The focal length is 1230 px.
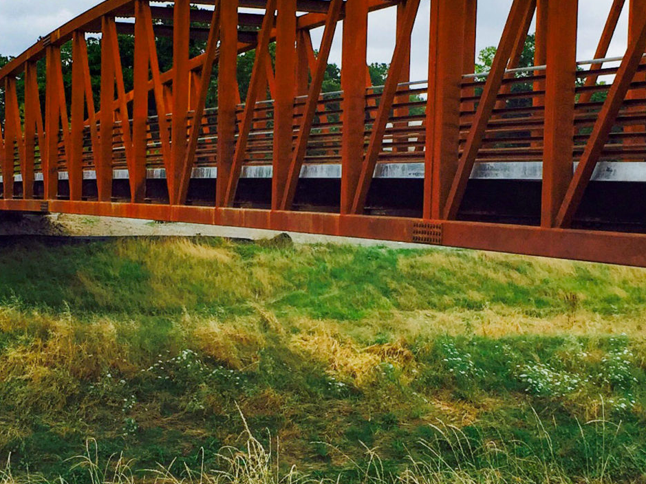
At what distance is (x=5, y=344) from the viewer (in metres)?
25.4

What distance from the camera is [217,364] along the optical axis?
24.4 m

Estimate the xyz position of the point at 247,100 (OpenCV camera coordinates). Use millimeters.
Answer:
(-1131, -2113, 18489)

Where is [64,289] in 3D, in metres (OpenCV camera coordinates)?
(-7.17, 1.33, 34.05)

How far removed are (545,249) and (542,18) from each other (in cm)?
349

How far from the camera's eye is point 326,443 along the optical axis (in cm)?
2084

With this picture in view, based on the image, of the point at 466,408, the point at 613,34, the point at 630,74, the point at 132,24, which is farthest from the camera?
the point at 132,24

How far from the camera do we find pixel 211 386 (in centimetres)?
2340

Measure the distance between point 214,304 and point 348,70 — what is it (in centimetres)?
1766

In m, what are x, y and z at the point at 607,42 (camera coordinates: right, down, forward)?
(3.30, -2.31, 14.51)

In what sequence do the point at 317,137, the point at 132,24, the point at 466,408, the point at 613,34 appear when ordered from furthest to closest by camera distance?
the point at 132,24 → the point at 466,408 → the point at 317,137 → the point at 613,34

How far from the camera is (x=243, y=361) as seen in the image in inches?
962

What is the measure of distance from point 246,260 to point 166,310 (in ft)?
16.5

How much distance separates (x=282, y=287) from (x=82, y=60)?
10296 millimetres

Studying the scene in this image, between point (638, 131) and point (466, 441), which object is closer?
point (638, 131)

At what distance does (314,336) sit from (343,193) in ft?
36.1

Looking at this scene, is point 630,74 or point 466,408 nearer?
point 630,74

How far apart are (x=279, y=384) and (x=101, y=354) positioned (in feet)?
12.5

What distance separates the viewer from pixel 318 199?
65.8ft

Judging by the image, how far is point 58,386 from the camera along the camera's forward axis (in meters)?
23.3

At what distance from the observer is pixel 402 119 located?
49.6ft

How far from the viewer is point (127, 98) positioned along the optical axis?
28010 millimetres

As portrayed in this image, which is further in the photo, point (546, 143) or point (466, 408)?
point (466, 408)
